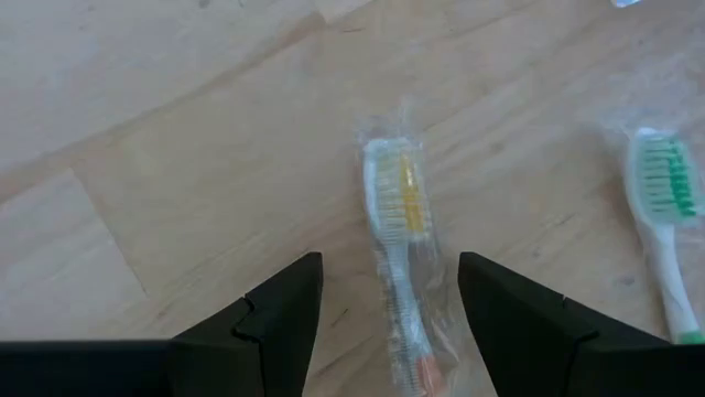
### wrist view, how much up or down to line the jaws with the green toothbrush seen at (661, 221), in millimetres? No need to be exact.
10 up

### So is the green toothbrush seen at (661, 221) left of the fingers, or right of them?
right

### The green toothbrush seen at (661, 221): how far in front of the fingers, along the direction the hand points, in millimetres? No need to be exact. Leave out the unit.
10

